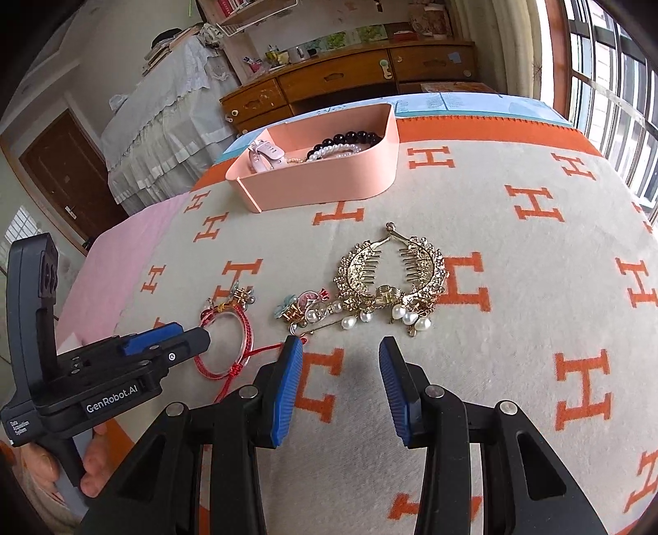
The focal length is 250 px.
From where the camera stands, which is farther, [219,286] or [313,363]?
[219,286]

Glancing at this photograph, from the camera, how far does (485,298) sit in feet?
0.44

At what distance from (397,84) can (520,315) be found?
1.05 meters

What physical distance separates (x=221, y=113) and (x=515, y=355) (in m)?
1.52

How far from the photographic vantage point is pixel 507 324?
12.2 cm

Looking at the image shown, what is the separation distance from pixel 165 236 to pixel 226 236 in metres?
0.17

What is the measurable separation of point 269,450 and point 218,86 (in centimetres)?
156.9

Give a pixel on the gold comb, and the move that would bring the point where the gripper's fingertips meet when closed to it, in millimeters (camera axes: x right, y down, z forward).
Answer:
(391, 280), offset (32, -38, 33)

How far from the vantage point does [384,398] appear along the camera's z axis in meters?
0.12

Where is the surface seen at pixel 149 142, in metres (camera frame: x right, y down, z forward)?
(-1.209, -0.891, 1.062)

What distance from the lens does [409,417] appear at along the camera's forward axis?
2.72 inches

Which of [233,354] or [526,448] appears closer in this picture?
[526,448]

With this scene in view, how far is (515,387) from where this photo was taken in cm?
10.3

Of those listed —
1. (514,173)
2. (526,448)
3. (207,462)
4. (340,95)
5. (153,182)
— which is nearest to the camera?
(526,448)

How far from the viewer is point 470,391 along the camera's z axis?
11.2cm

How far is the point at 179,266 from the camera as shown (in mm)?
259

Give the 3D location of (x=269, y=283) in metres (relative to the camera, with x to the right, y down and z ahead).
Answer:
(-0.056, 0.000, 0.195)

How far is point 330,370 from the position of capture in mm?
143
